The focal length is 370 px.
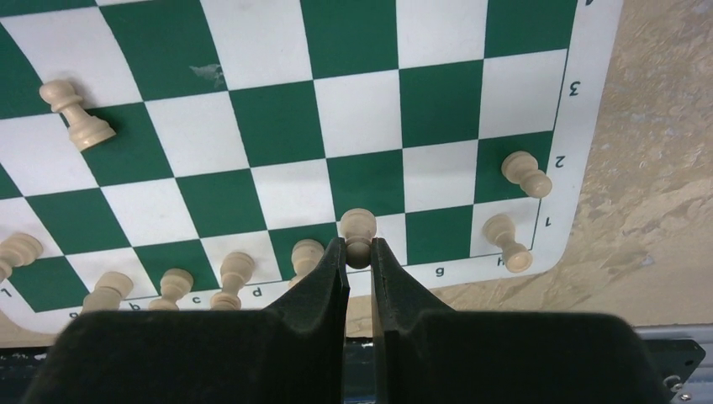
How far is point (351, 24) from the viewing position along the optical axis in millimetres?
145

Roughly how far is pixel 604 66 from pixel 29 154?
262mm

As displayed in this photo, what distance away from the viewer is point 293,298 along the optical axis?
0.086 m

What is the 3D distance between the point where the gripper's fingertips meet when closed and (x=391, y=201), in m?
0.048

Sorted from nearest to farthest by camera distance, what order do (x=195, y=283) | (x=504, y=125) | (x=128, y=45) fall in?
(x=128, y=45), (x=504, y=125), (x=195, y=283)

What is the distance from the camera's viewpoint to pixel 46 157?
16.5cm

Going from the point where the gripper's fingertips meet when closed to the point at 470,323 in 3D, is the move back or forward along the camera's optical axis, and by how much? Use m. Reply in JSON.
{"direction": "back", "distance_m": 0.116}

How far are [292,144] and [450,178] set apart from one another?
80mm

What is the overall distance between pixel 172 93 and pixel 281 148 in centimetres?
5.0

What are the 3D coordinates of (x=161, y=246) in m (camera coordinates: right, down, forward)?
(-0.109, 0.020, 0.195)

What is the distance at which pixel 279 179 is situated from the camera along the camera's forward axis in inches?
7.06

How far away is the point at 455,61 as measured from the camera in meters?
0.156

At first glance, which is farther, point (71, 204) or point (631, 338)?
point (71, 204)

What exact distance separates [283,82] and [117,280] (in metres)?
0.148

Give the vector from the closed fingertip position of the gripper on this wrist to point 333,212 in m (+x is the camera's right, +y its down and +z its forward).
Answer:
(-0.014, -0.013, 0.042)

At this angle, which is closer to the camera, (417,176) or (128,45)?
(128,45)

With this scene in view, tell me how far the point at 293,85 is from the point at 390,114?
45 mm

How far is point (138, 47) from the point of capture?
14.4 cm

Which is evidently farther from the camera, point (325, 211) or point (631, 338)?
point (325, 211)

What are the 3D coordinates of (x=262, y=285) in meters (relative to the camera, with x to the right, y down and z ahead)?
(-0.059, 0.046, 0.215)

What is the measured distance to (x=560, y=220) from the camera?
0.205 meters

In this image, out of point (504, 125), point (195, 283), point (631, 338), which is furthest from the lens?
point (195, 283)

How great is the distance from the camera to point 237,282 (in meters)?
0.193

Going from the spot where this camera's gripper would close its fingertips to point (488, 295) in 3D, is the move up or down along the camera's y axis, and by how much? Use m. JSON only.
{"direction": "down", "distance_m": 0.042}

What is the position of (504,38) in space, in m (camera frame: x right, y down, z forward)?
(0.059, -0.071, 0.152)

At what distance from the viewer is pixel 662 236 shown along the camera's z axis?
21.9 centimetres

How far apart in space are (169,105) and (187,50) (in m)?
0.025
